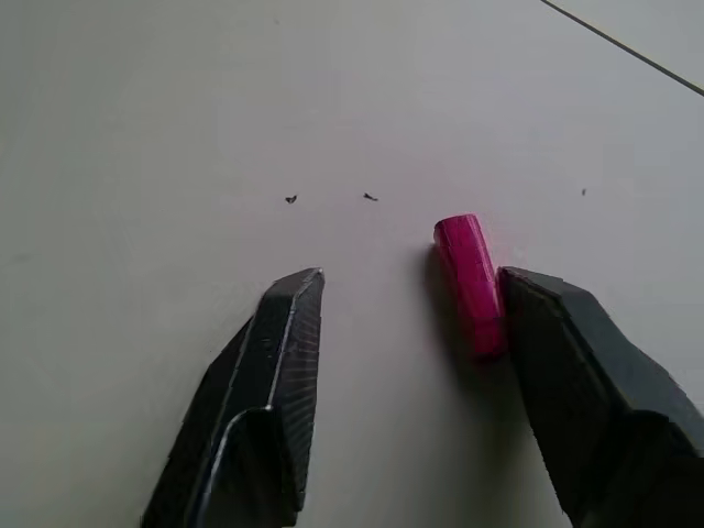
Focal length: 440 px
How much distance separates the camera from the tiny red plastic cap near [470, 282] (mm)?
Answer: 98 millimetres.
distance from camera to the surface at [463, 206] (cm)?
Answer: 12.0 centimetres.
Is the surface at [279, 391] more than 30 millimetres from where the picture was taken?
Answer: Yes.
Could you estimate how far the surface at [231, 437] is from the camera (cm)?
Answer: 5.6 centimetres.
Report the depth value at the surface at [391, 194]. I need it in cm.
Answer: 12.4 centimetres.
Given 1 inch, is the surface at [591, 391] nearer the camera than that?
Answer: No.
